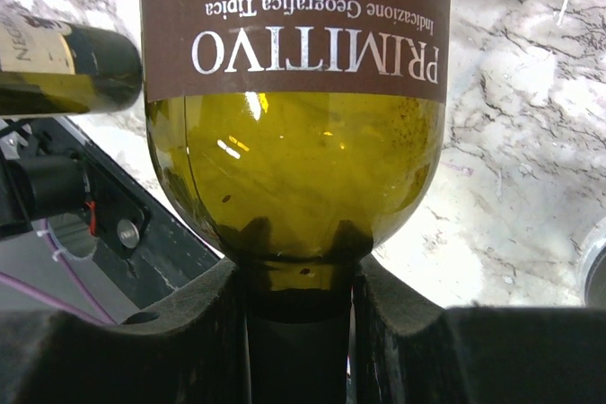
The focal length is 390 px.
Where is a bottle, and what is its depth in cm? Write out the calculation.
Location: (24, 66)
Endpoints: (39, 18), (39, 116)
Apparent size = 116 - 18 = 98 px
Actual size ~ 7.0 cm
Depth = focal length * actual size / apparent size = 390 * 7.0 / 98 = 27.9 cm
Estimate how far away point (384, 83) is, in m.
0.072
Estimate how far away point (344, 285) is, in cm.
9.7
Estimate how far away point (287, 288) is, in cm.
9.0
